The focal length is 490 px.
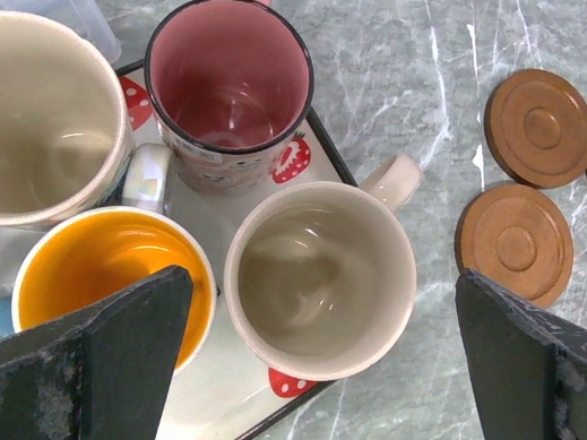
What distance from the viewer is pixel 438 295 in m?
0.387

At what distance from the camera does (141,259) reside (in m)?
0.340

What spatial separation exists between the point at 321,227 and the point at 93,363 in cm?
22.3

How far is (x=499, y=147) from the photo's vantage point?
403 millimetres

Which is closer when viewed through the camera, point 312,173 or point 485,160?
point 312,173

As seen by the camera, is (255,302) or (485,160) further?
(485,160)

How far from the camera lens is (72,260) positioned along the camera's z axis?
274 mm

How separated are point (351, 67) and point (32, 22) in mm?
245

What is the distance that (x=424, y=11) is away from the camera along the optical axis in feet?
1.382

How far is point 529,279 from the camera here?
39.3cm

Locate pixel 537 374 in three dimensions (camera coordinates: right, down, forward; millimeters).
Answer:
(44, 28, 84)

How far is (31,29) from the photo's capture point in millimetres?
227

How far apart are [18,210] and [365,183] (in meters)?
0.196

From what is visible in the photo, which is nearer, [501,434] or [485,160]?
[501,434]

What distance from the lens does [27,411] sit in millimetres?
77

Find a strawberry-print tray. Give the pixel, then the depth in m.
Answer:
(206, 400), 0.343 m

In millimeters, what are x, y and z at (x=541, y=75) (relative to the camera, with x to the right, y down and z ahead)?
(225, -132, 421)

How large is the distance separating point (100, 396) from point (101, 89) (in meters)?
0.195
